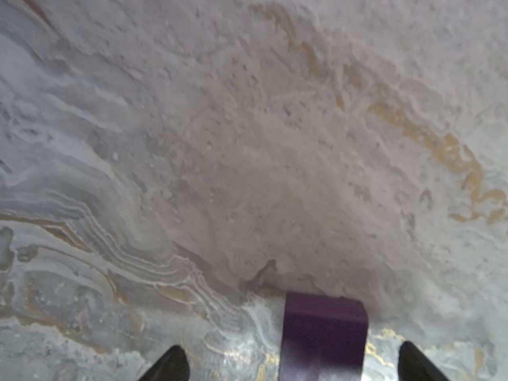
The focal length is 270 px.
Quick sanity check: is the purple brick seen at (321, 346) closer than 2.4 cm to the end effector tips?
Yes
